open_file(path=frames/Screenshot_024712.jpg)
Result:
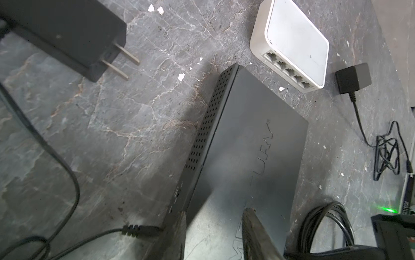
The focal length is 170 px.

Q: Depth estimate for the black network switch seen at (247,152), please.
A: Around 132 mm
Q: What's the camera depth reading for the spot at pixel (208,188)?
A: Around 115 mm
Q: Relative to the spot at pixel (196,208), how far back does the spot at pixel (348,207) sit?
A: Around 131 mm
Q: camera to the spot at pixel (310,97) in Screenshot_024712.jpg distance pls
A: Around 219 mm
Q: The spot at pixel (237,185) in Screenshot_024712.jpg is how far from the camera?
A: Around 126 mm
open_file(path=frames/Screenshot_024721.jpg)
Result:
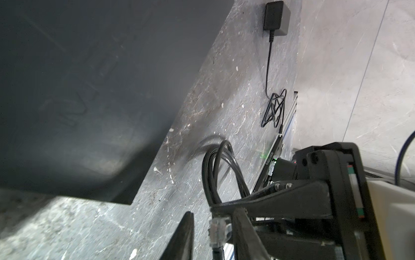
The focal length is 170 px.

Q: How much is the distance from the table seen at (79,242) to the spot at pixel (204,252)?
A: Around 185 mm
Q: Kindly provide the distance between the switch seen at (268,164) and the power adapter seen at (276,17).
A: Around 302 mm
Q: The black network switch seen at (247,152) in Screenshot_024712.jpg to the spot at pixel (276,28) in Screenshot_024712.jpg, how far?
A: Around 123 mm
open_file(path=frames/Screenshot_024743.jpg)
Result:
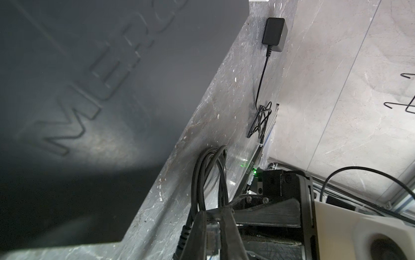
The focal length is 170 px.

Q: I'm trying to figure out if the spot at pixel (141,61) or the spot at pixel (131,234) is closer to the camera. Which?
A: The spot at pixel (141,61)
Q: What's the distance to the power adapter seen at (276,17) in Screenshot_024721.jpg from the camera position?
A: Around 236 mm
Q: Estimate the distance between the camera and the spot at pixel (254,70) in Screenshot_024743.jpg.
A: Around 258 mm
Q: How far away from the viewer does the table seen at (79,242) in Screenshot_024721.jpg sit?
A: Around 104 mm
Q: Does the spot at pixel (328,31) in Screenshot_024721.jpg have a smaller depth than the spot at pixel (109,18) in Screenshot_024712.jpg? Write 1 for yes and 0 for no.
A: 0
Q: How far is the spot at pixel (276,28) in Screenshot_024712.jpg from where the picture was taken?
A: Around 164 mm
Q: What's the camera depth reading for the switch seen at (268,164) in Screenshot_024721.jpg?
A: Around 420 mm
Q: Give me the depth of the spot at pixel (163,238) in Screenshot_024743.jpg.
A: Around 163 mm
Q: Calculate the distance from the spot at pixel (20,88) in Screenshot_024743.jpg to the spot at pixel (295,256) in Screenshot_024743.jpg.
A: Around 168 mm
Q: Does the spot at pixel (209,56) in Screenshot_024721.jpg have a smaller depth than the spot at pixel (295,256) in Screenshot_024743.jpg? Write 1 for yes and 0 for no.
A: 0
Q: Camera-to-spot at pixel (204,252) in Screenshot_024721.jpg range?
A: Around 242 mm
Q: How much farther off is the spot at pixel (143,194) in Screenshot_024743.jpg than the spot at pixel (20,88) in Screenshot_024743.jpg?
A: Around 45 mm
